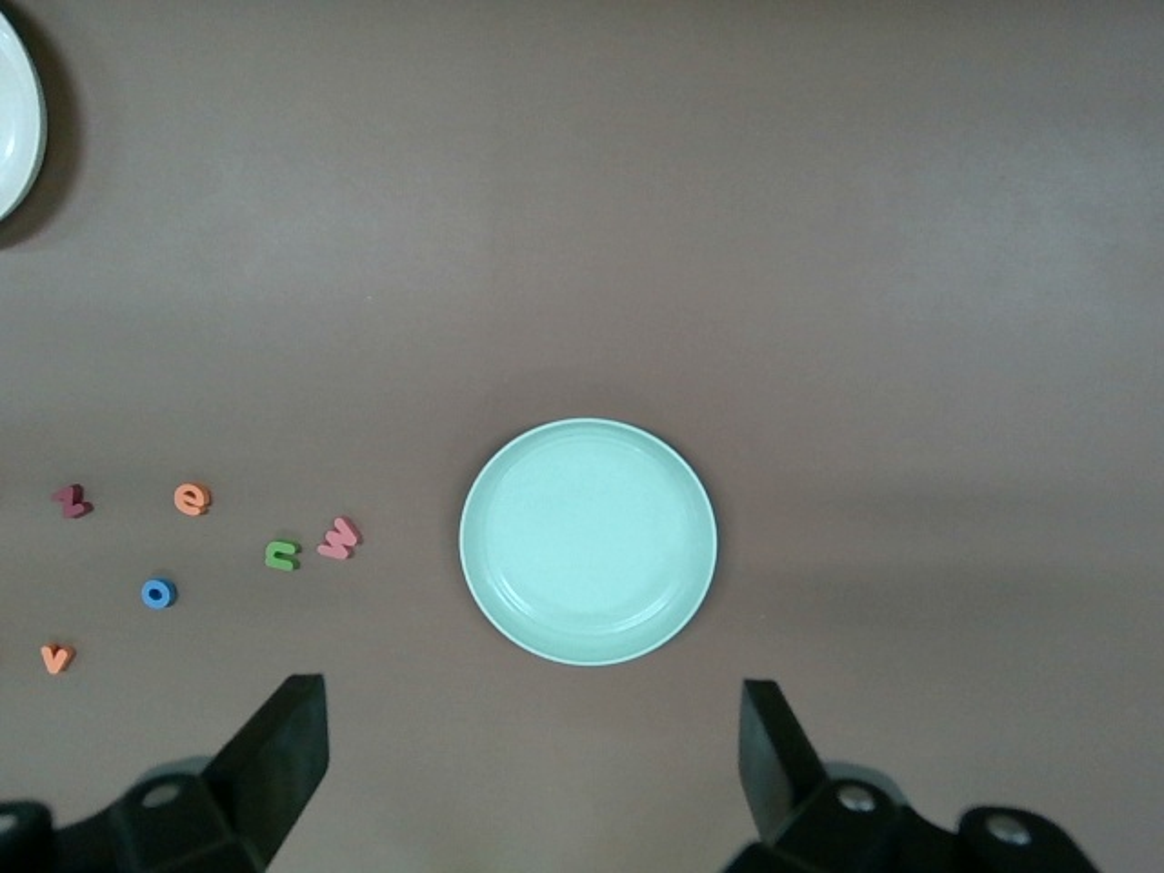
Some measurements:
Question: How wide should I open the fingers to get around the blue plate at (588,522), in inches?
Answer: 7.8 inches

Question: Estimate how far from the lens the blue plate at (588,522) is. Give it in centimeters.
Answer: 56.2 centimeters

